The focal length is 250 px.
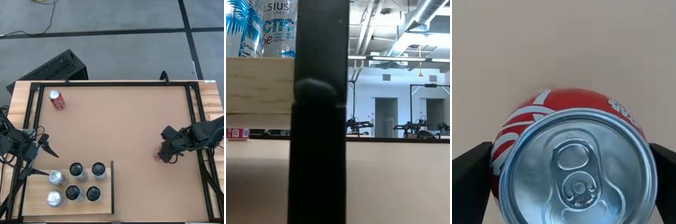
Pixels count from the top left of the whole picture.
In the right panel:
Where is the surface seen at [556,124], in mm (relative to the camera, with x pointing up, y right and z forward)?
(-4, -3, 84)

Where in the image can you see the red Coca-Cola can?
[576, 173]

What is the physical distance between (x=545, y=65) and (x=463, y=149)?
3.26 inches

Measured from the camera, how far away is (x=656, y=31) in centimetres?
15.4

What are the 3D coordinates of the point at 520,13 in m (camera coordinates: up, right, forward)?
(0.067, -0.030, 0.168)

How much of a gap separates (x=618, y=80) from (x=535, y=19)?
6.7cm

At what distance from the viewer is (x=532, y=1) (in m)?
0.166

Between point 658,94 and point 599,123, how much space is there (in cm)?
8.2

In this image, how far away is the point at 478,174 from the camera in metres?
0.083

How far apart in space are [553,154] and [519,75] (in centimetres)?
9.6

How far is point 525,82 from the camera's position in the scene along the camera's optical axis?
0.549ft

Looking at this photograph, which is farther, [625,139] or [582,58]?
[582,58]

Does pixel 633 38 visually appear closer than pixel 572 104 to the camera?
No

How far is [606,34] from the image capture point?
15.9cm

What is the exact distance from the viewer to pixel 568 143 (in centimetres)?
8.5

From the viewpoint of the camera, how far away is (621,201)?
87mm

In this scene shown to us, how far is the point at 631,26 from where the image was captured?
15.7 centimetres
